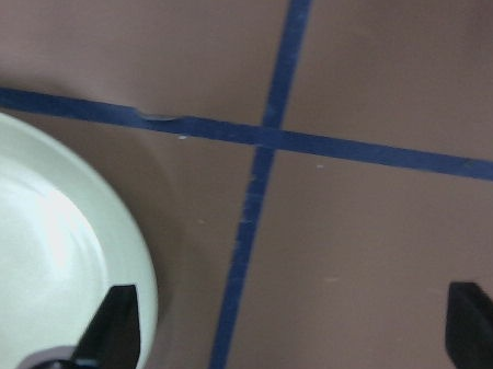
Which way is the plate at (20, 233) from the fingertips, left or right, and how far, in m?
left 0.128 metres
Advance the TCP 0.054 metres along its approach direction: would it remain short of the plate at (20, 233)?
yes
